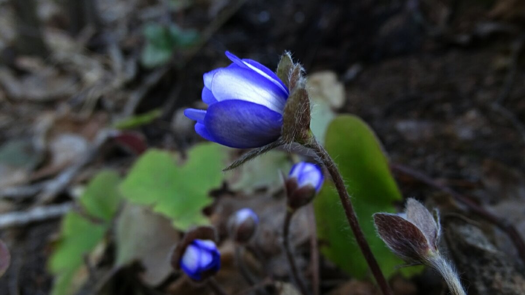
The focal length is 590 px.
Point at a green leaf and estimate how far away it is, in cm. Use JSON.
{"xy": [362, 193], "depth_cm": 12.4}
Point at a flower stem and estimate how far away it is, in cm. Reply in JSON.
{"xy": [289, 253], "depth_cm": 12.4}
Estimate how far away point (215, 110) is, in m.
0.087
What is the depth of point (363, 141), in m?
0.124
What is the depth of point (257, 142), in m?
0.091
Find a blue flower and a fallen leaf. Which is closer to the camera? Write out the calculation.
Blue flower: at (241, 105), depth ≈ 8.8 cm
Fallen leaf: at (145, 242), depth ≈ 15.7 cm
Comparison: 8.8 < 15.7
Answer: blue flower
